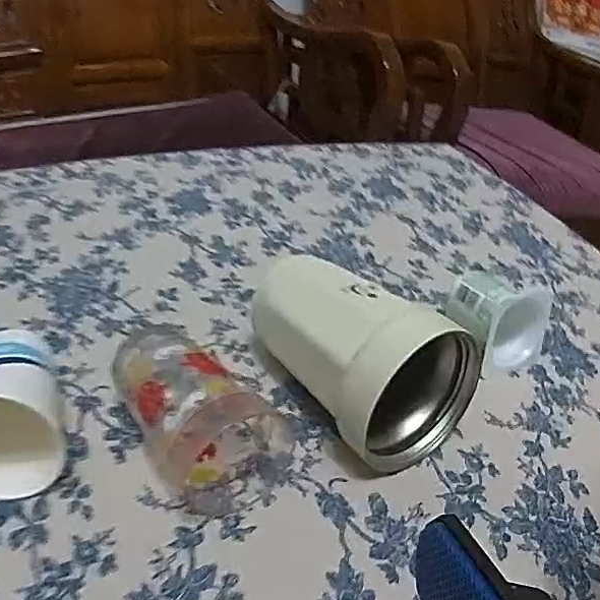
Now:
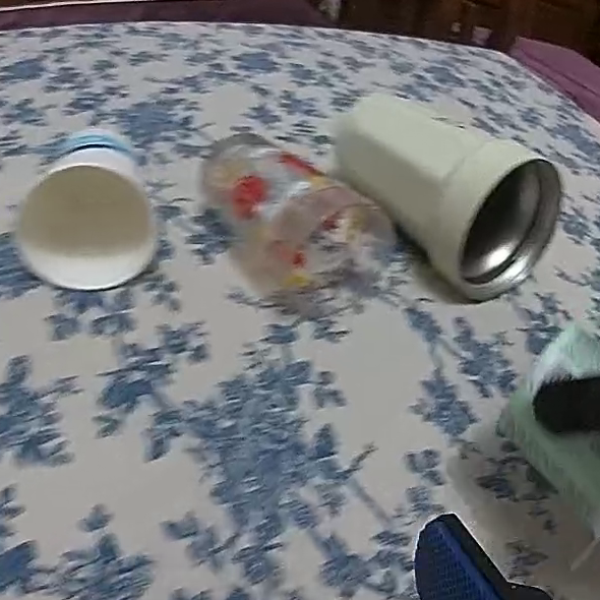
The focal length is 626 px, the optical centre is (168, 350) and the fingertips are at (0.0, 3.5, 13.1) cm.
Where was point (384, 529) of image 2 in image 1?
out of view
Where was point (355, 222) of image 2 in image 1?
[259, 416]
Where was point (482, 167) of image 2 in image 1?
[388, 346]
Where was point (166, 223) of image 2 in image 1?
[84, 417]
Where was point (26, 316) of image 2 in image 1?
out of view
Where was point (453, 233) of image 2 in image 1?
[357, 417]
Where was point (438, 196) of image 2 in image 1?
[342, 382]
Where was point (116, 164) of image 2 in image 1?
[21, 385]
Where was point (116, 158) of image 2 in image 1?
[24, 373]
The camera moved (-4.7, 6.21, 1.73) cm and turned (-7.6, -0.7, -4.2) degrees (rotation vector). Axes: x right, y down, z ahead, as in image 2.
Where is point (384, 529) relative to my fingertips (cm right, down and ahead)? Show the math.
Same point in image 1: out of view, so can't triangulate
Estimated depth ≈ 22.8 cm
Right of the camera ≈ 8.5 cm
Down from the camera ≈ 7.0 cm
Offset = (right, down, depth) - fingertips = (8.5, 7.0, 22.8) - (0.0, 3.5, 13.1) = (8.5, 3.5, 9.7) cm
Between the fingers? no
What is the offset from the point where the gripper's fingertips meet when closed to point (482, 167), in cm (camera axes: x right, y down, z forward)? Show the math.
Same point in image 1: (388, 346)
Lens distortion: too large to triangulate
Estimated depth ≈ 28.2 cm
Right of the camera ≈ 16.1 cm
Down from the camera ≈ -9.4 cm
Offset = (right, down, depth) - fingertips = (16.1, -9.4, 28.2) - (0.0, 3.5, 13.1) = (16.1, -12.9, 15.1) cm
Between the fingers? no
